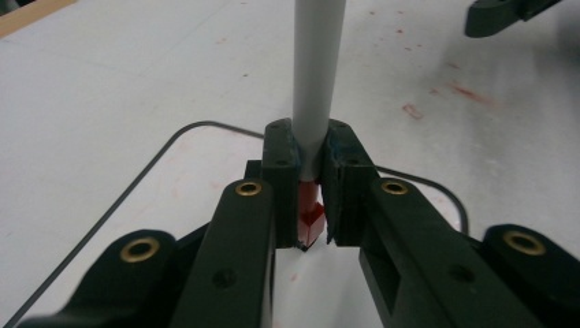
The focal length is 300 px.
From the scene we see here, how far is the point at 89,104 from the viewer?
0.667ft

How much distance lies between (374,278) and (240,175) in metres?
0.098

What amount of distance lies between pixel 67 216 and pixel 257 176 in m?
0.120

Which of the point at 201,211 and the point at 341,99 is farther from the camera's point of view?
the point at 341,99

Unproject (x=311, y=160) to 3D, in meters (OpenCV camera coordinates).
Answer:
(0.007, -0.001, 0.100)

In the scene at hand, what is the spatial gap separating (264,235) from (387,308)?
0.035 meters

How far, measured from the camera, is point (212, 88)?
8.33 inches

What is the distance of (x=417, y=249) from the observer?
0.056 m

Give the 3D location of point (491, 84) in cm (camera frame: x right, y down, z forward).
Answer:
(14.2, -5.7, 20.8)

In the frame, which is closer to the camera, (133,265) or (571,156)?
(133,265)

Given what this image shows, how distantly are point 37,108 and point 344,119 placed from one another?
0.681ft

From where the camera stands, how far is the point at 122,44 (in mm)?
254

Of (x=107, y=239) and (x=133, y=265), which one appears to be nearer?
(x=133, y=265)

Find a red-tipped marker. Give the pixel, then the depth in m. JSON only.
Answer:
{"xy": [315, 88], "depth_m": 0.082}

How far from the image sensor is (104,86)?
0.708 feet

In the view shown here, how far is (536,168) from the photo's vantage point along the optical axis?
0.160 meters

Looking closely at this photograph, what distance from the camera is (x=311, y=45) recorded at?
0.240 feet

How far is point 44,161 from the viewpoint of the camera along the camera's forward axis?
17.1 centimetres
